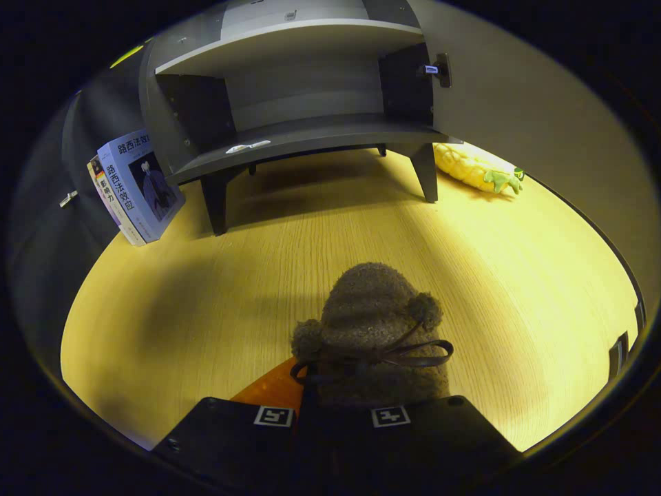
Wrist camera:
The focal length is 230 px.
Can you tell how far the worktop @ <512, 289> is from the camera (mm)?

About 170 mm

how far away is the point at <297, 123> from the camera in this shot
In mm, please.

About 349 mm

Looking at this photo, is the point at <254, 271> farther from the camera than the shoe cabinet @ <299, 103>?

No

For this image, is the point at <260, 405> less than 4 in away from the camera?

Yes

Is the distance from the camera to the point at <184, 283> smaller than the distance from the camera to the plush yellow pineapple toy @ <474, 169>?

Yes

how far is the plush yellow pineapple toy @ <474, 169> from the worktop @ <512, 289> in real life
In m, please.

About 0.236 m

